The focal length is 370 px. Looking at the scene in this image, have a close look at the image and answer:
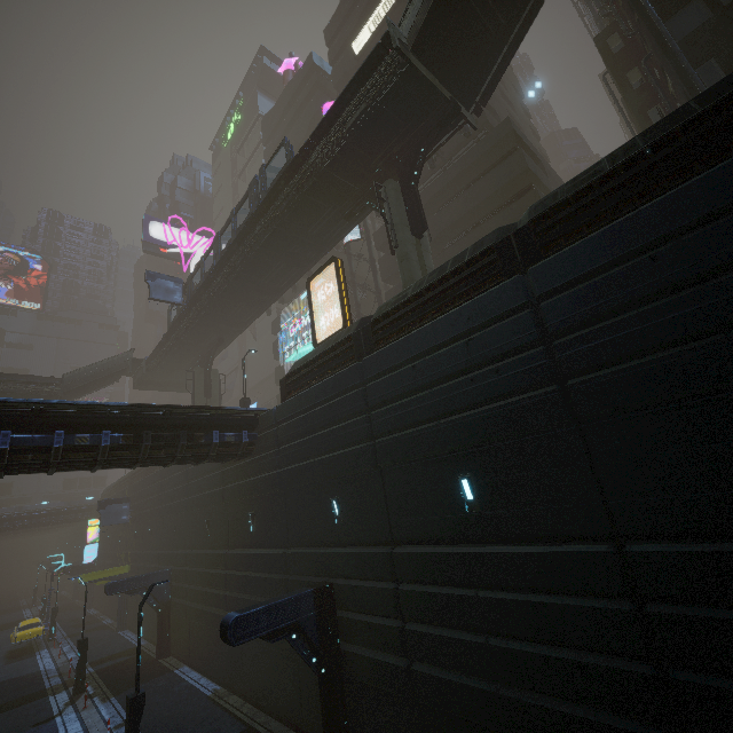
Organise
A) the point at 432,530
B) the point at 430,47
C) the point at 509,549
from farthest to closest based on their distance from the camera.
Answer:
the point at 430,47, the point at 432,530, the point at 509,549

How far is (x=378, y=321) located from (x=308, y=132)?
36781 millimetres

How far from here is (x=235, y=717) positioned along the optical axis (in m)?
14.7

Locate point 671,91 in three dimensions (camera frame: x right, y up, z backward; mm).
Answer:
(15420, 13916, -18516)

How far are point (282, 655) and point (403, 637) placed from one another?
728 cm

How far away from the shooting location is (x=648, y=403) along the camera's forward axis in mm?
6707

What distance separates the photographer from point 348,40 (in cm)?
3625

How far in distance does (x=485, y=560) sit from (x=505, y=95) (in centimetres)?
3787

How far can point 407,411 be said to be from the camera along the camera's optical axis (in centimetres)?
1085

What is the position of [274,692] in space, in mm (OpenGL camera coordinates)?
(-3667, -12961, -14578)

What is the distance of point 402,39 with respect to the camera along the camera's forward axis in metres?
14.2

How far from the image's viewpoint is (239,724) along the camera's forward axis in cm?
1415

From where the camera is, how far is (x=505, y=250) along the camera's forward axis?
31.4 feet

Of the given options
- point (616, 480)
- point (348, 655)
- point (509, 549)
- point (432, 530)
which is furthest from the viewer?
point (348, 655)

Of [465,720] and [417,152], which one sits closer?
[465,720]

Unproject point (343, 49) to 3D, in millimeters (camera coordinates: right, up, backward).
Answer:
(-2366, 31916, -36938)

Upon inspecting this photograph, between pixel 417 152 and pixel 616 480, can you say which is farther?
pixel 417 152

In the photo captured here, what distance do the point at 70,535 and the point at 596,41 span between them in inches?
3717

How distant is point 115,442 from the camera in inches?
539

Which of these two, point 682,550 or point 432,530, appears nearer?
point 682,550

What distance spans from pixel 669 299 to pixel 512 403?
11.5 feet

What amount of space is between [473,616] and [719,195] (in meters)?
9.78

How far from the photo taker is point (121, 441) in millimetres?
13844
